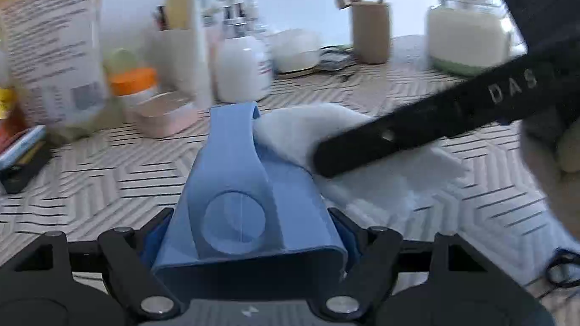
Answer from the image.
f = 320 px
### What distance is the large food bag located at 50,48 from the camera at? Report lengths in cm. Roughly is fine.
31cm

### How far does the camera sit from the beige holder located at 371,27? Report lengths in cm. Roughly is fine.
46cm

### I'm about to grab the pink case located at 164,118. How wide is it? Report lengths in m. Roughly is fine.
0.07m

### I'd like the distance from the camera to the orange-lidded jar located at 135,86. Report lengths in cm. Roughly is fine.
38cm

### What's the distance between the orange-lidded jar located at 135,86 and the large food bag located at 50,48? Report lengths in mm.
121mm

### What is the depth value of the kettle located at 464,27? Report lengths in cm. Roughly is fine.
36cm

